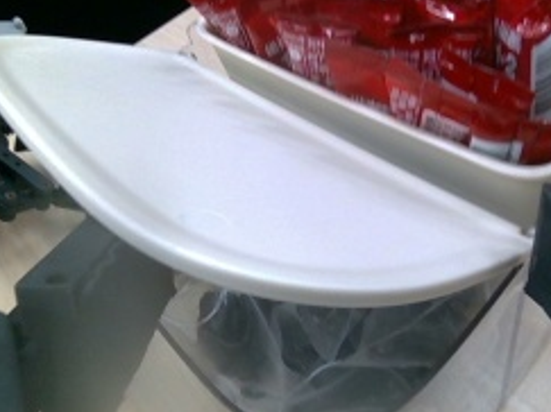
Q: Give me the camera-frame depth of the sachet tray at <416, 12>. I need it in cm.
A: 14.7 cm.
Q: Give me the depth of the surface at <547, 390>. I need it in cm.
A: 20.1 cm.
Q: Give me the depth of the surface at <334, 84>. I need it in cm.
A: 15.0 cm.
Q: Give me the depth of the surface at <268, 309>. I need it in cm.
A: 16.3 cm.
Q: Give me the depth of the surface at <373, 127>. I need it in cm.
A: 14.0 cm.
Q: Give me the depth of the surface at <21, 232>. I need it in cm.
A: 37.3 cm.
